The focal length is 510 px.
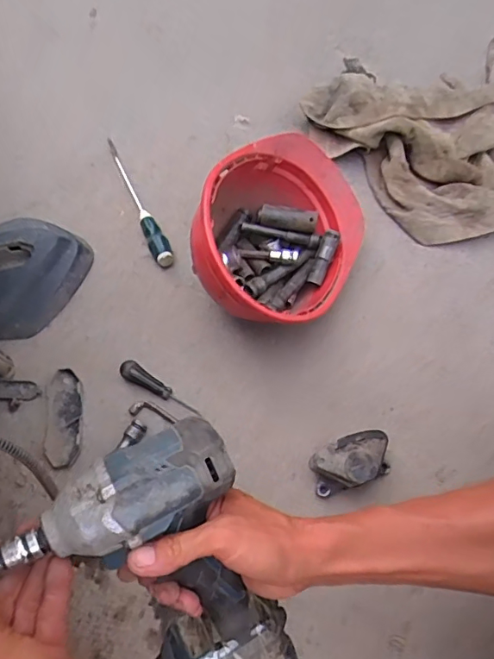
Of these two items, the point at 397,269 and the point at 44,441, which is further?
the point at 397,269

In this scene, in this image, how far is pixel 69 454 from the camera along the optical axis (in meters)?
0.654

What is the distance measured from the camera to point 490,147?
0.828 metres

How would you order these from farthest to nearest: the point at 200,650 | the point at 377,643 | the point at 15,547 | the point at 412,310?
the point at 412,310, the point at 377,643, the point at 200,650, the point at 15,547

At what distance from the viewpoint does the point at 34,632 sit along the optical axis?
32.1 cm

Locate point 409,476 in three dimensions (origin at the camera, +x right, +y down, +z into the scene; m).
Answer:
(0.207, 0.187, 0.624)

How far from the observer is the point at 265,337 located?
0.721 metres

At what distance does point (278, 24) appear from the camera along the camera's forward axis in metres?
1.028

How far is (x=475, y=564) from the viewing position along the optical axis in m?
0.344

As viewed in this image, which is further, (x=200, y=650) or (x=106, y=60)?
(x=106, y=60)

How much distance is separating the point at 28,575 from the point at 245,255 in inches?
19.48

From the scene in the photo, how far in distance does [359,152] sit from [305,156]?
18.0cm

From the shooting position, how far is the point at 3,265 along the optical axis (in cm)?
77.2

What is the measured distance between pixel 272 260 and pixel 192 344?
0.164 metres

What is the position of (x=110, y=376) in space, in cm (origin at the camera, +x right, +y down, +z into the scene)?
(-18.6, 6.5, 70.0)

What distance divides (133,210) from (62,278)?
6.60 inches

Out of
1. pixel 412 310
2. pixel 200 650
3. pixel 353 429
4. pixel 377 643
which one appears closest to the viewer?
pixel 200 650

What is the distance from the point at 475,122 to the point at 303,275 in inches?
15.80

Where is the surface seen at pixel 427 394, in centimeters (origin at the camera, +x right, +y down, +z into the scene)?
(24.7, 9.0, 68.0)

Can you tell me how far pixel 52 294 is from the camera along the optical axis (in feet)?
2.439

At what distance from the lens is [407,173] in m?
0.808

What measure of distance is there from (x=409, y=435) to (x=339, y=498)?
0.424ft

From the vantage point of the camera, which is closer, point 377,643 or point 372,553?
point 372,553
